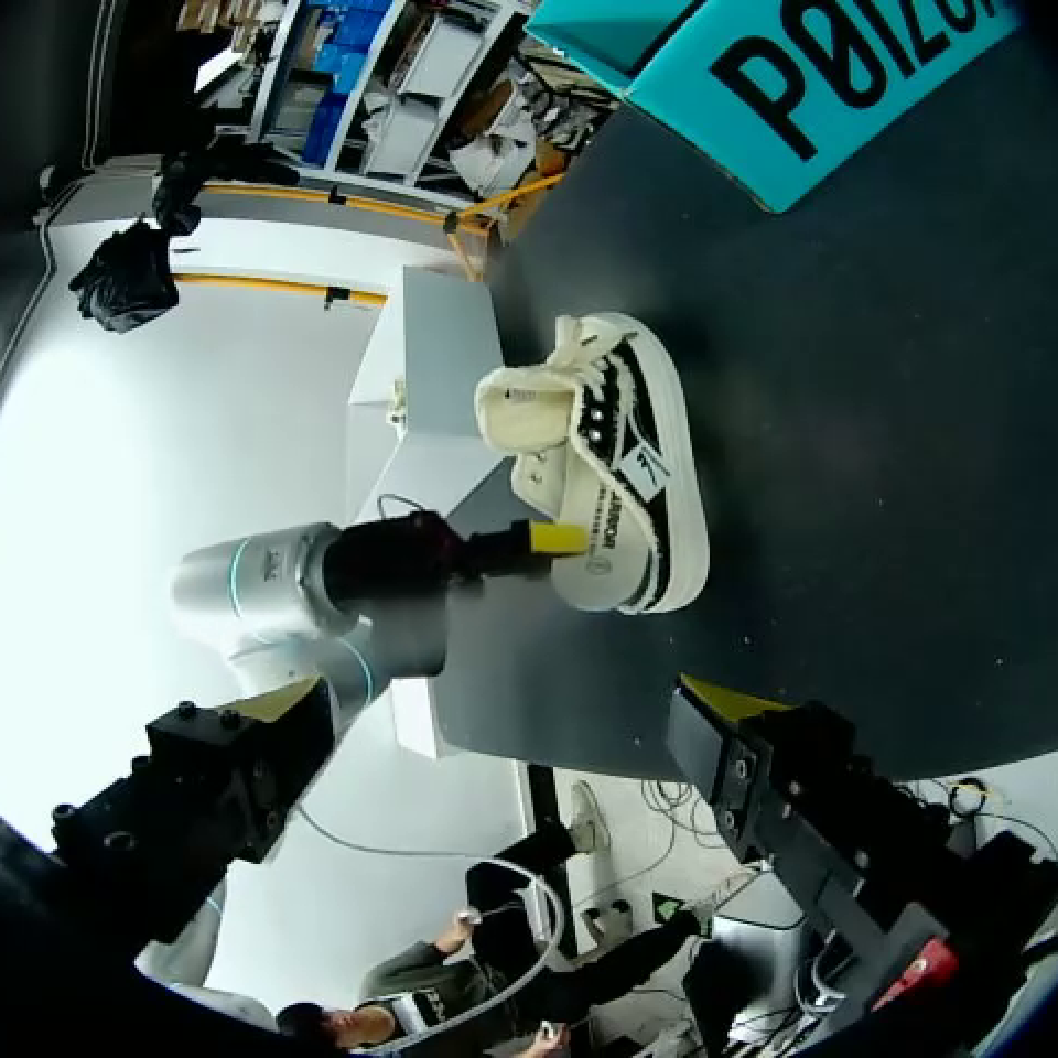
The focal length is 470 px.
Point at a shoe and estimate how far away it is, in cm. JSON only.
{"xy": [613, 472], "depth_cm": 29.7}
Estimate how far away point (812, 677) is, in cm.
23.0
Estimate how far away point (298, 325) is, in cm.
177.7
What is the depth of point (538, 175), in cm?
180.0
